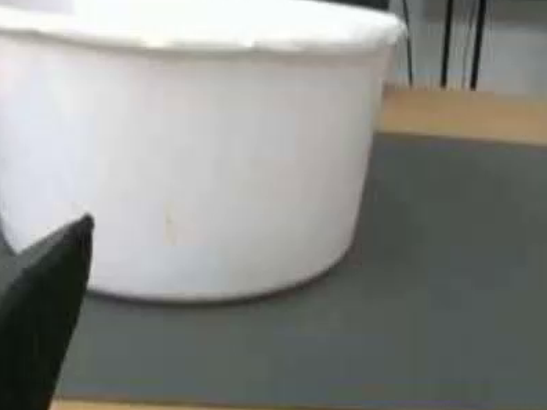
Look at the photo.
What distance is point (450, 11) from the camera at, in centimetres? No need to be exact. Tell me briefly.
Looking through the camera, point (450, 11) is about 292 centimetres away.
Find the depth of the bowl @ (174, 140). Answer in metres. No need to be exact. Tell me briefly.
The bowl @ (174, 140) is at a depth of 0.28 metres.
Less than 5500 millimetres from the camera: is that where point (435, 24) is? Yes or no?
yes
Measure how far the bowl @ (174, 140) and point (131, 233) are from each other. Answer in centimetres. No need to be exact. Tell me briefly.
Measured point to point, the bowl @ (174, 140) and point (131, 233) are 4 centimetres apart.
